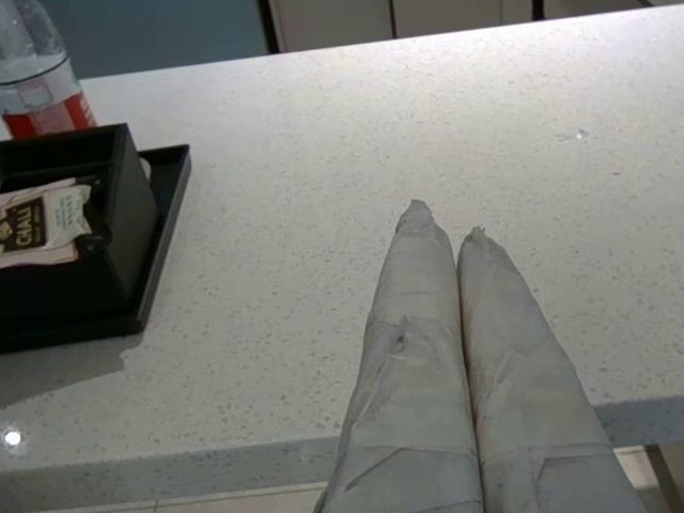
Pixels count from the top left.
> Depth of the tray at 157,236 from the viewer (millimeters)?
Around 524 millimeters
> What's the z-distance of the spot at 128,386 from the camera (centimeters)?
Around 41.6 centimeters
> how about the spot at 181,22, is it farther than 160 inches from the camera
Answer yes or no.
No
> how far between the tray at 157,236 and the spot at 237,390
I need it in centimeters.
Around 17.3 centimeters
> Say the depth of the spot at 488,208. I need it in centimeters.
Around 51.6 centimeters
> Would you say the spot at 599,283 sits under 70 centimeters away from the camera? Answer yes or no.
Yes
